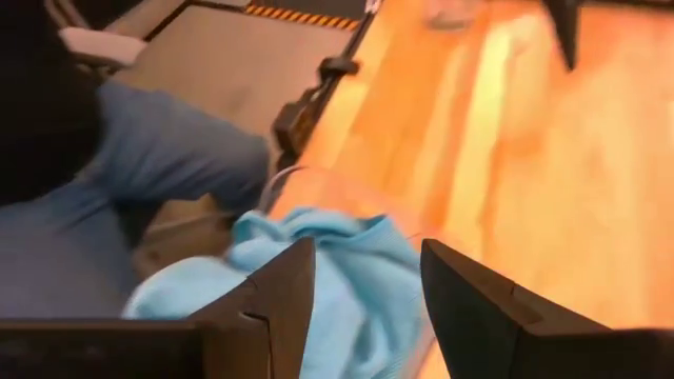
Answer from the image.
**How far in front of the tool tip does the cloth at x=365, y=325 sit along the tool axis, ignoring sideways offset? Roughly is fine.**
Approx. 8 centimetres.

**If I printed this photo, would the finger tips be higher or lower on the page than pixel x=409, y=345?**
Higher.

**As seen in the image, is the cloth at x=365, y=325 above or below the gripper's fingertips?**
Below.

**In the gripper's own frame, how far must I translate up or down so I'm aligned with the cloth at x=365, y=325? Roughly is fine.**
Down: 10 centimetres.

